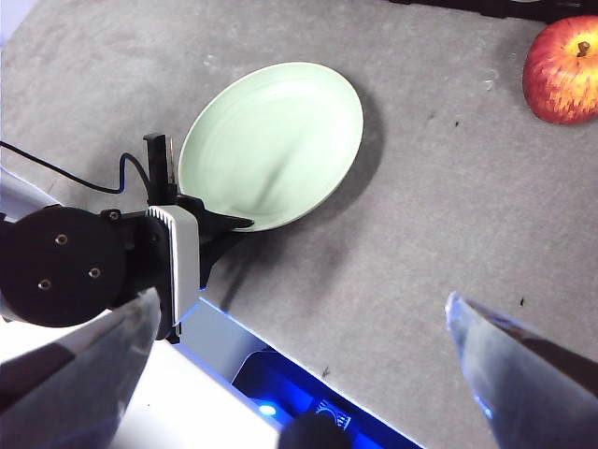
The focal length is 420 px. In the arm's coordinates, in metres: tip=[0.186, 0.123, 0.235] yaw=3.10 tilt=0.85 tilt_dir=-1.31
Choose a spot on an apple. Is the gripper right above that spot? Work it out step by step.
Apple: pixel (562, 63)
Going straight down, the gripper lands at: (395, 373)
Error right in the image: about 0.143 m
Error up in the image: about 0.200 m
Image right, in the arm's axes = (cos(yaw), sin(yaw)) = (cos(3.10), sin(3.10)) = (-0.999, 0.042)
Image up, in the arm's axes = (-sin(yaw), cos(yaw)) = (-0.042, -0.999)
Move = error right * image right + error up * image up = 0.143 * (-0.999, 0.042) + 0.200 * (-0.042, -0.999) = (-0.151, -0.194) m
Target = tip + move = (0.186, 0.123) + (-0.151, -0.194) = (0.035, -0.071) m
Length of the move = sqrt((-0.151)^2 + (-0.194)^2) = 0.246 m
Lined up (within 0.02 m)? 0.246 >= 0.02, so no
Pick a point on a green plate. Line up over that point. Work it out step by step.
Green plate: pixel (273, 145)
Going straight down, the gripper lands at: (395, 373)
Error right in the image: about -0.111 m
Error up in the image: about 0.231 m
Image right, in the arm's axes = (cos(yaw), sin(yaw)) = (cos(3.10), sin(3.10)) = (-0.999, 0.042)
Image up, in the arm's axes = (-sin(yaw), cos(yaw)) = (-0.042, -0.999)
Move = error right * image right + error up * image up = -0.111 * (-0.999, 0.042) + 0.231 * (-0.042, -0.999) = (0.101, -0.235) m
Target = tip + move = (0.186, 0.123) + (0.101, -0.235) = (0.287, -0.112) m
Length of the move = sqrt(0.101^2 + (-0.235)^2) = 0.256 m
Lined up before the move (within 0.02 m)? 0.256 >= 0.02, so no
